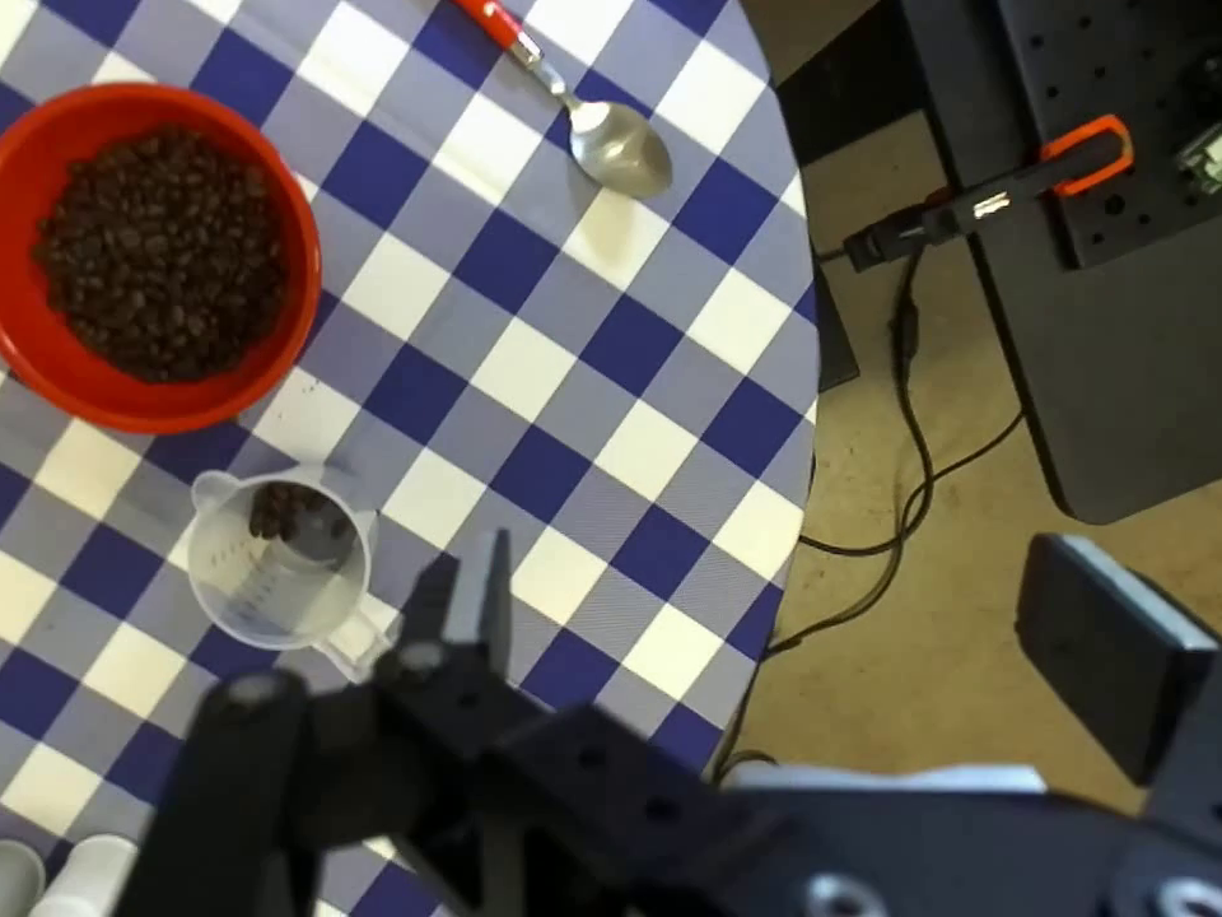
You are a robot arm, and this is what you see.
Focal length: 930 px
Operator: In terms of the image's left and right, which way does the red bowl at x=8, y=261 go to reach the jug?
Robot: Right.
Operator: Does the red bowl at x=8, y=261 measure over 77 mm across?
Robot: Yes.
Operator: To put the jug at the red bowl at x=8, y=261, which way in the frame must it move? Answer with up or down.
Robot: Up.
